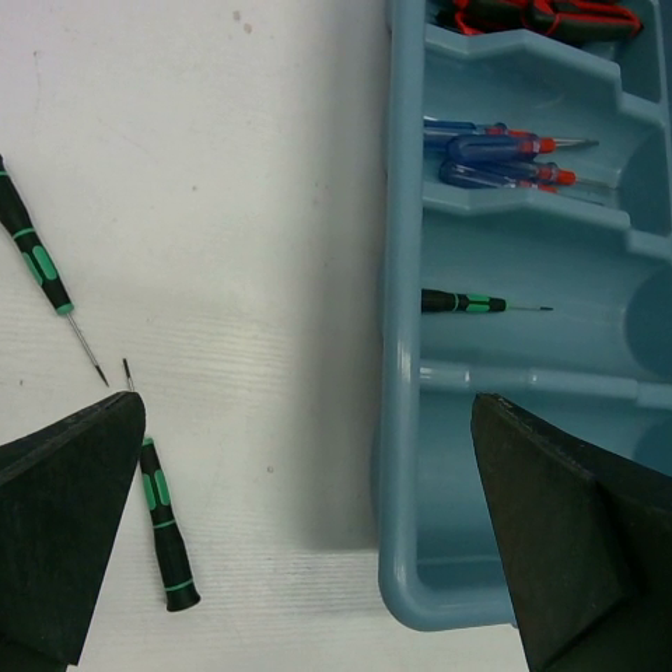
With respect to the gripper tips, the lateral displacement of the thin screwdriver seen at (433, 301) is 8.1 cm right.
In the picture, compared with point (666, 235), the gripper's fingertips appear lower.
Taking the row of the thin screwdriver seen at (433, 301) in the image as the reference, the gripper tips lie below it.
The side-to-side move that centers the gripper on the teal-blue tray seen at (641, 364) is 26.3 cm right.
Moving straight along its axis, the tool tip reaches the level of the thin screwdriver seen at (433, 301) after 18.5 cm.
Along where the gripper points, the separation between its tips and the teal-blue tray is 18.4 cm.
